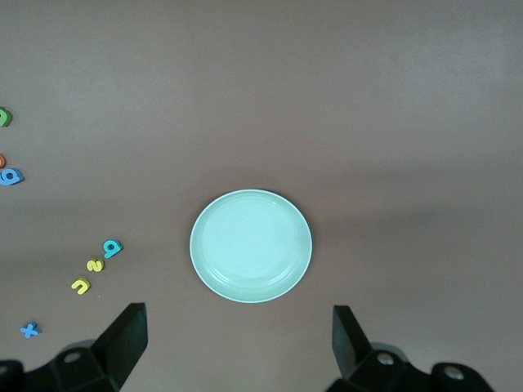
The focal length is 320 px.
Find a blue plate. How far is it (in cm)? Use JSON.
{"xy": [251, 240], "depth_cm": 53.2}
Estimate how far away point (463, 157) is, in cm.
50.8
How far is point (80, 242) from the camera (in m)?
0.530
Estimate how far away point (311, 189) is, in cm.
51.6
